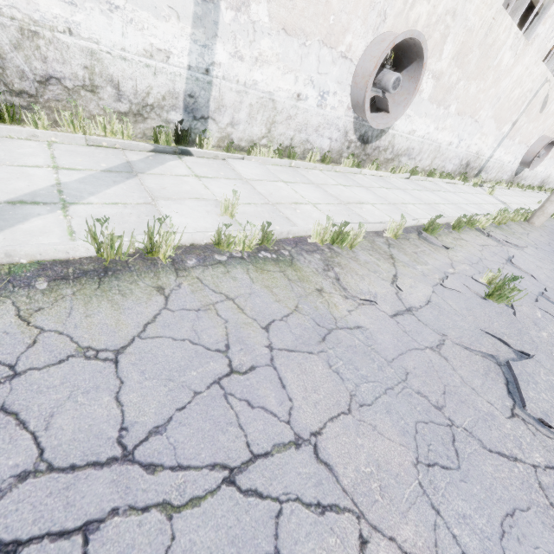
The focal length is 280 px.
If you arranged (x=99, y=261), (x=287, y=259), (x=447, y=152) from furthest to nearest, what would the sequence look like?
1. (x=447, y=152)
2. (x=287, y=259)
3. (x=99, y=261)

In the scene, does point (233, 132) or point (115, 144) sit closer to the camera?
point (115, 144)

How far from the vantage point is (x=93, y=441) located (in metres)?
1.57

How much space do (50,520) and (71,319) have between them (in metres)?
1.26

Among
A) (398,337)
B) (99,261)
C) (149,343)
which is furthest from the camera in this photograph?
(398,337)

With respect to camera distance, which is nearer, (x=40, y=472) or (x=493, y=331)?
(x=40, y=472)

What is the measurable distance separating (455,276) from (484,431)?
9.77 feet

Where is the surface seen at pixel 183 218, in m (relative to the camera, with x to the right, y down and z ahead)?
(-1.22, -0.77, 3.65)

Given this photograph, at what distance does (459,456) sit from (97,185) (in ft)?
16.1

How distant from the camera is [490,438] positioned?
2383 millimetres

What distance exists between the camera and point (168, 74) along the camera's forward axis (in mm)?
5180

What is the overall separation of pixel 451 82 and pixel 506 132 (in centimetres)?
790

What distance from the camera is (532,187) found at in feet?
78.7

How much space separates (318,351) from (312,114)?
7018 millimetres

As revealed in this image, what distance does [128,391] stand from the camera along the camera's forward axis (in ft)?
6.00

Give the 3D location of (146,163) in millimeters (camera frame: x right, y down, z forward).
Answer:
(-2243, -1960, 4770)

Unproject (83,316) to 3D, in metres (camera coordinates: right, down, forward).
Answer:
(-1.51, 0.31, 2.16)

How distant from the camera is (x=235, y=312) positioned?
2.66m

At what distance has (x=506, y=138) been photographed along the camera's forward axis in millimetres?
15102

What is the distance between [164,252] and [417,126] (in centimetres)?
1100

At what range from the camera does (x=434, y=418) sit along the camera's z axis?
237 centimetres

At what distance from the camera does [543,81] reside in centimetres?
1332

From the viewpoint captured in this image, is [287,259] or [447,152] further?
[447,152]
